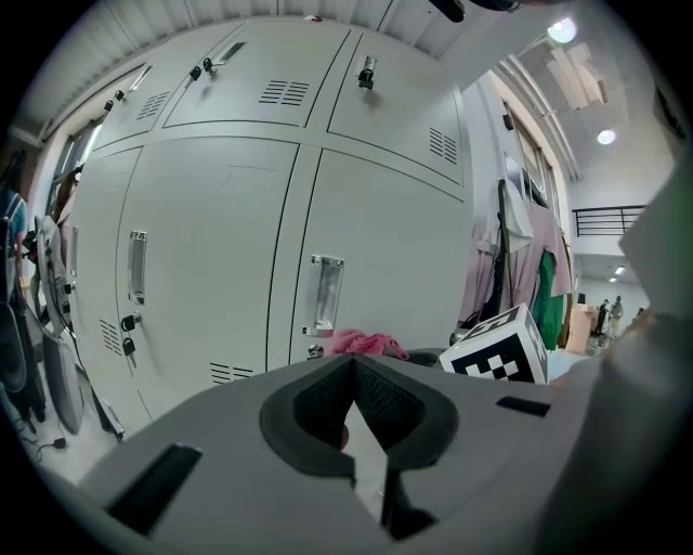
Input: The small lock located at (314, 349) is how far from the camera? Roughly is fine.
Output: Around 8in.
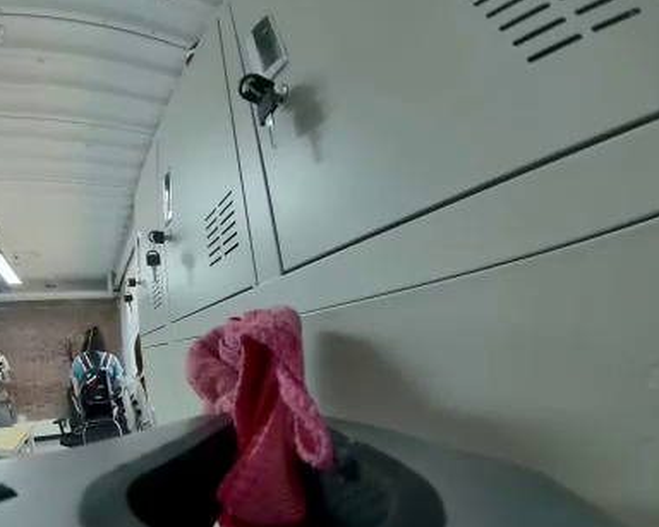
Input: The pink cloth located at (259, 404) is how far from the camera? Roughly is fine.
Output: Around 3in.
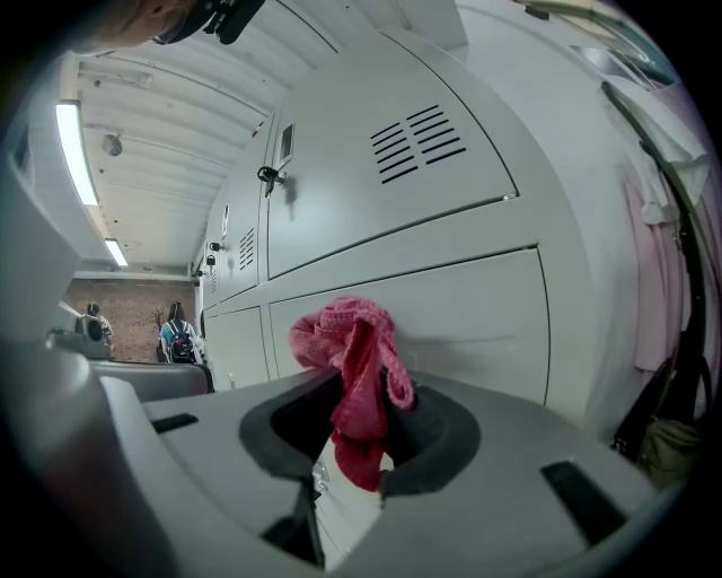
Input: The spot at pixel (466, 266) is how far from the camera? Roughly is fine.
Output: Around 4in.
